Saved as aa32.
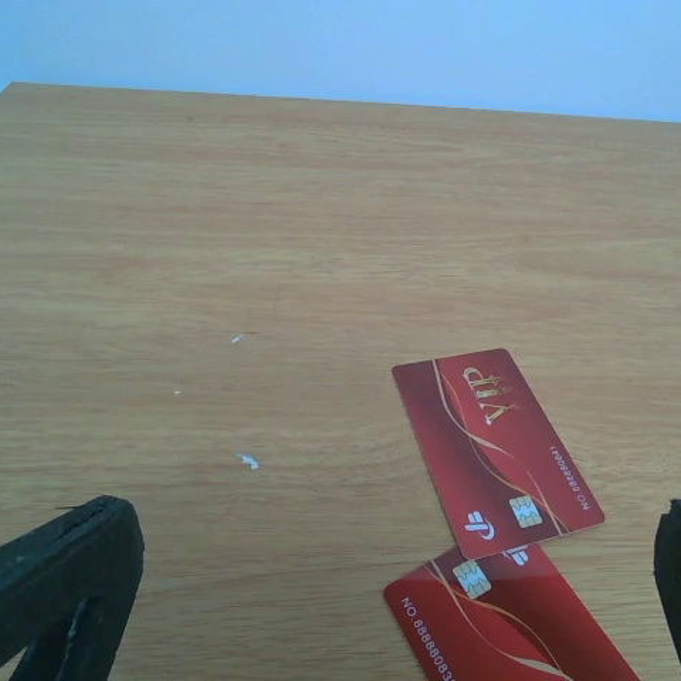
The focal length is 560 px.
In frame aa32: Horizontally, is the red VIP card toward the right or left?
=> right
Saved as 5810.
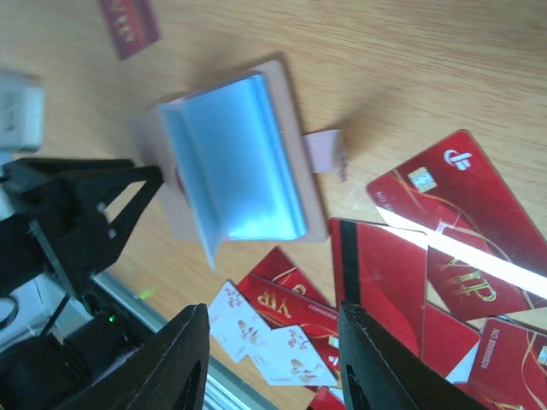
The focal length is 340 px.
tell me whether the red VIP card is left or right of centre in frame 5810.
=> right
